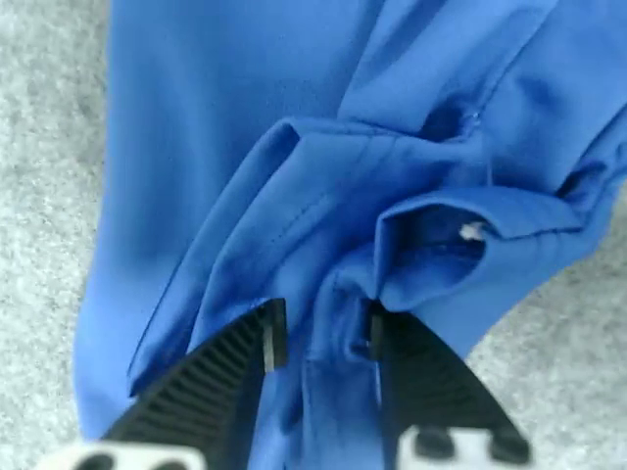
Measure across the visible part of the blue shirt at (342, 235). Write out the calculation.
Real size ~ 14.1 cm
Opposite edges: (98, 235), (602, 235)
Size in the image = 602 - 98 = 504 px
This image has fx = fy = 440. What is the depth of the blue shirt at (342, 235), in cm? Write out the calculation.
Distance = focal length * real size / size in the image = 440 * 14.1 / 504 = 12.3 cm
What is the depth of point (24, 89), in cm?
13.1
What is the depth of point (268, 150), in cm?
11.9
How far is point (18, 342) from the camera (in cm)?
16.4
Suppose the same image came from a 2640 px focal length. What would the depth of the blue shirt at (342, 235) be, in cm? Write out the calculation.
Distance = focal length * real size / size in the image = 2640 * 14.1 / 504 = 73.9 cm
